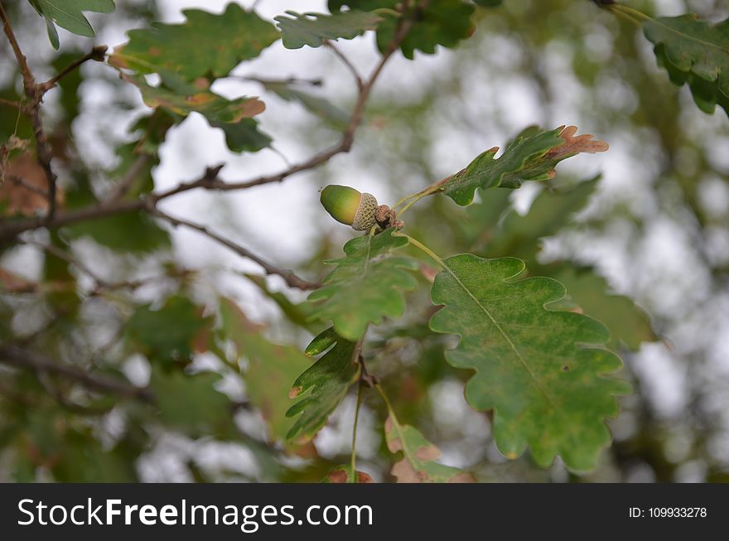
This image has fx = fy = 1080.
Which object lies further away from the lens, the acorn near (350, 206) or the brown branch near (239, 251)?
the brown branch
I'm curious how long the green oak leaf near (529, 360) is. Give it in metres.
0.083 m
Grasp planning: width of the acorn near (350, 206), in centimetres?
1.4 cm
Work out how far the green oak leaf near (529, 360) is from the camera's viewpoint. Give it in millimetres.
369 mm
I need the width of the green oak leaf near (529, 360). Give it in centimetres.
5.0 cm
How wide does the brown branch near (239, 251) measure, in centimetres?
0.4 cm
